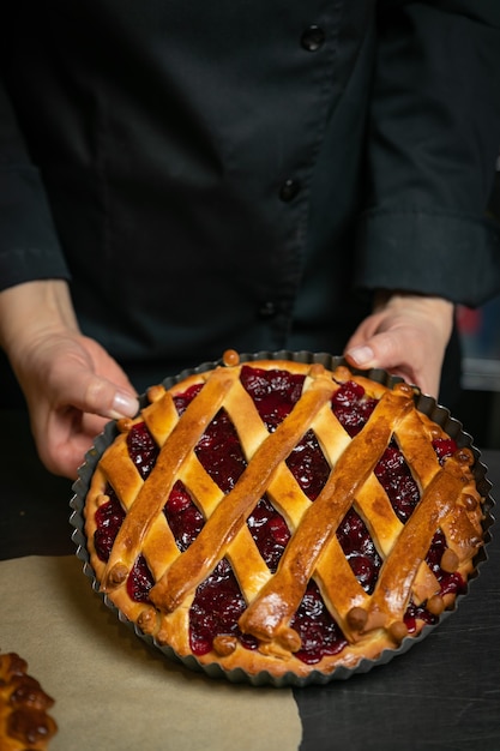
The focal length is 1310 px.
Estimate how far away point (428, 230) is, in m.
1.039
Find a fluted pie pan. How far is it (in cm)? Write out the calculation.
Location: (279, 517)
Endpoints: (71, 521), (488, 514)
Apparent size = sqrt((488 - 71)**2 + (521 - 514)**2) = 417 px
Real size ~ 26.5 cm
Depth = focal length * real size / apparent size = 1310 * 26.5 / 417 = 83.2 cm
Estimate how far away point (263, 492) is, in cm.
84.2
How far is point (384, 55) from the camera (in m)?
1.079
